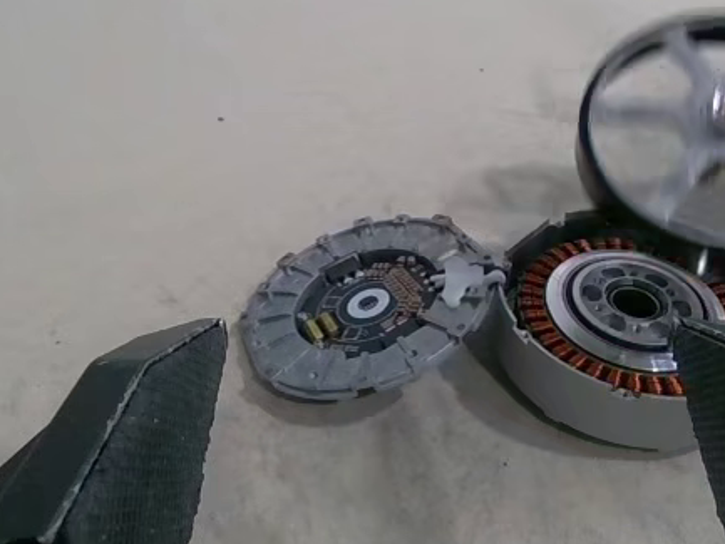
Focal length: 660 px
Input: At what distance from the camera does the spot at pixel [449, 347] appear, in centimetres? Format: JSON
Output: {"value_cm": 20.7}
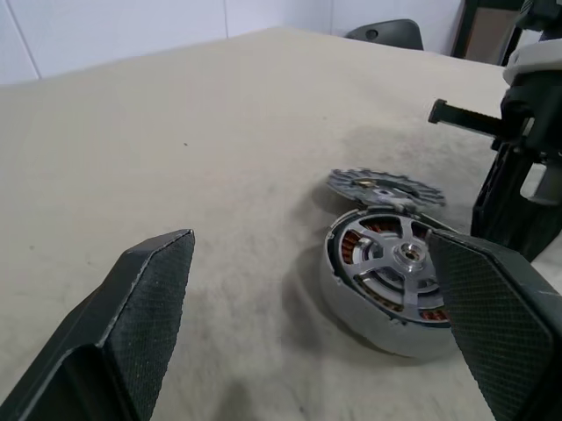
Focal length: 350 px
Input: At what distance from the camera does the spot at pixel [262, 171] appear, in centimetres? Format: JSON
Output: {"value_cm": 31.9}
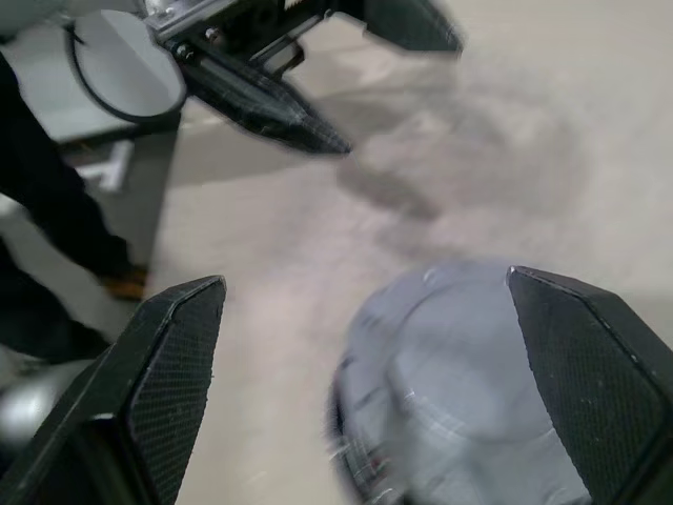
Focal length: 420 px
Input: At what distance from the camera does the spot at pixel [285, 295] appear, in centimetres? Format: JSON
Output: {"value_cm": 22.4}
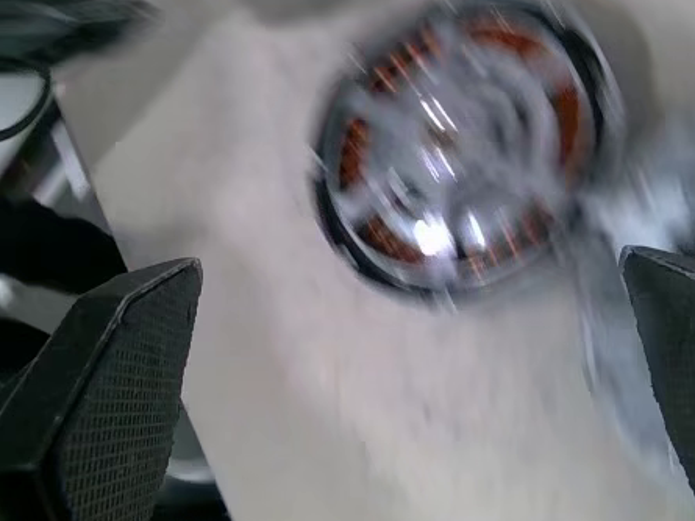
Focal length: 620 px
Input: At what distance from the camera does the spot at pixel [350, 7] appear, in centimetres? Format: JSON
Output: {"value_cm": 24.0}
